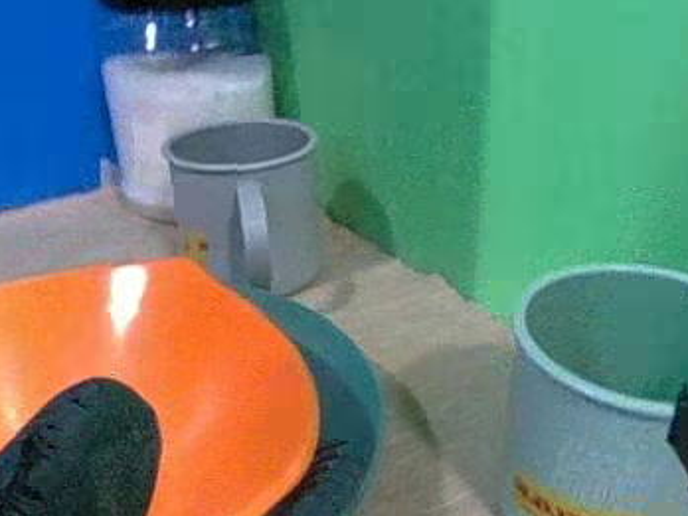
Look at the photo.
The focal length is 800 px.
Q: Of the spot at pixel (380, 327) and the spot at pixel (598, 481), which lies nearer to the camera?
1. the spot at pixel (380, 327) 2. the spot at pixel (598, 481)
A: 2.
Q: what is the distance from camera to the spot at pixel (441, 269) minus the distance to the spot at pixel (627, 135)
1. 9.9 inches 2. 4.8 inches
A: 2.
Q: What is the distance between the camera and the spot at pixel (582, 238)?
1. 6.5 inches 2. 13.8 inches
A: 2.
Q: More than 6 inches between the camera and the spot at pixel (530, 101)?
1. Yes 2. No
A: 1.
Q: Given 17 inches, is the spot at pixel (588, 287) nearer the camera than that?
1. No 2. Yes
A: 2.
